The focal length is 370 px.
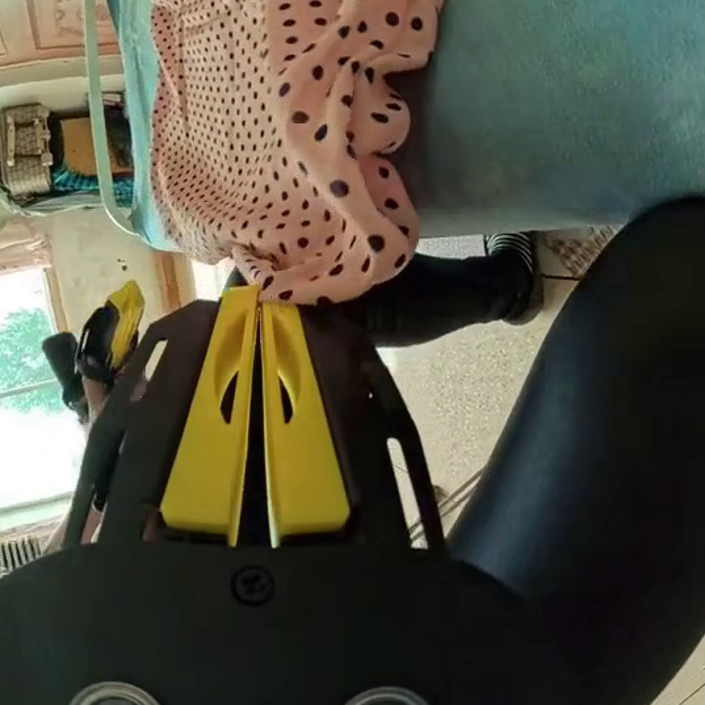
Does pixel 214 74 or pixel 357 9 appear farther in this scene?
pixel 214 74

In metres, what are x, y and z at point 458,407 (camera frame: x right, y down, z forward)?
(0.284, 0.146, 0.976)

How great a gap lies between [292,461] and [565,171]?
0.154 meters

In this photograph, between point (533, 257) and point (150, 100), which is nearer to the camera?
point (150, 100)

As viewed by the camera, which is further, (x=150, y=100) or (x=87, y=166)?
(x=87, y=166)

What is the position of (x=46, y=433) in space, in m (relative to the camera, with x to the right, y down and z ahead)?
(-2.682, 0.852, 2.517)

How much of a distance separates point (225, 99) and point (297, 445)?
35.8 cm

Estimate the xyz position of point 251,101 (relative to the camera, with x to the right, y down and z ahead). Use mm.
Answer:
(-75, -210, 254)

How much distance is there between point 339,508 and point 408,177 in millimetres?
181

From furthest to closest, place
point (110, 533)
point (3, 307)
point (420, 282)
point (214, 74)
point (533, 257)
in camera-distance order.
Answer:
point (3, 307)
point (533, 257)
point (420, 282)
point (214, 74)
point (110, 533)

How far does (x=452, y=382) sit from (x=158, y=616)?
0.979 metres

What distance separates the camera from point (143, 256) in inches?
97.85

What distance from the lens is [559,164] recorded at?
134 millimetres

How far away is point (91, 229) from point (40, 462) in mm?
2293

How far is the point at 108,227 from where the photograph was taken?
2236mm

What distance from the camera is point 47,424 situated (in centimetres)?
250.5

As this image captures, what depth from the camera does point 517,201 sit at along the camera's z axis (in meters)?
0.165

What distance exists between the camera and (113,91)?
57.06 inches

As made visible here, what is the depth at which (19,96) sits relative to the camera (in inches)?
42.15

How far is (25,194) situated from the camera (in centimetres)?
144.2

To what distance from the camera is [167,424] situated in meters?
0.070

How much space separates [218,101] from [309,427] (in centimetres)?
37.4

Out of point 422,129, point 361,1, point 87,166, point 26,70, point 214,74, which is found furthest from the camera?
point 87,166
